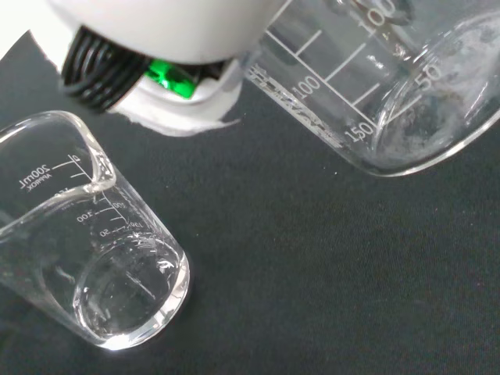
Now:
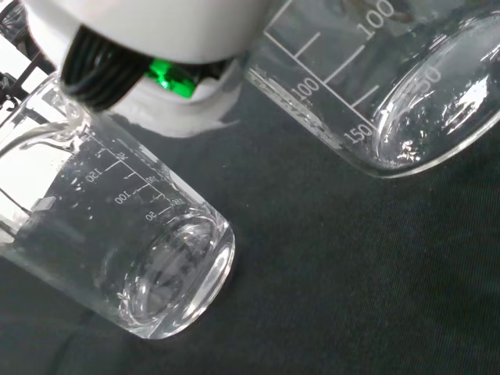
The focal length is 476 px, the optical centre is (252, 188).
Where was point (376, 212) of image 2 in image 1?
[316, 265]
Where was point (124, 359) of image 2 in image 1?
[77, 364]
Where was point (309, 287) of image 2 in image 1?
[262, 321]
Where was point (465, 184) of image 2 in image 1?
[382, 258]
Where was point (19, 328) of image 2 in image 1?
out of view
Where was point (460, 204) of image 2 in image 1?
[378, 273]
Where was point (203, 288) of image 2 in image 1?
[164, 309]
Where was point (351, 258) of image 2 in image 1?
[297, 301]
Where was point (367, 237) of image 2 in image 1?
[309, 286]
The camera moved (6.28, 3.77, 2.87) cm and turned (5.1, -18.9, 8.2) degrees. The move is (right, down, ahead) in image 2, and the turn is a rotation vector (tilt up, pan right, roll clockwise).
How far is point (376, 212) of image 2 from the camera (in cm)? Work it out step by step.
In image 1: (316, 265)
Lens distortion: small
With the camera's turn undone = (316, 265) rotated by (-5.1, 18.9, -8.2) degrees = (508, 297)
Parallax in x = 508 - 376 = 132 px
Pixels from centre = 508 - 252 = 256 px
Depth = (focal length · move right - pixels from centre · move ahead) / parallax = (476 · 6.28 - 256 · 2.87) / 132 = (2989.28 - 734.72) / 132 = 2254.56 / 132 = 17.1 cm
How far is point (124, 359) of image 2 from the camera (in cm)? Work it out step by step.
In image 1: (77, 364)
Lens distortion: small
With the camera's turn undone = (77, 364) rotated by (-5.1, 18.9, -8.2) degrees = (266, 415)
Parallax in x = 266 - 124 = 142 px
Pixels from centre = 266 - 252 = 14 px
Depth = (focal length · move right - pixels from centre · move ahead) / parallax = (476 · 6.28 - 14 · 2.87) / 142 = (2989.28 - 40.18) / 142 = 2949.1 / 142 = 20.8 cm
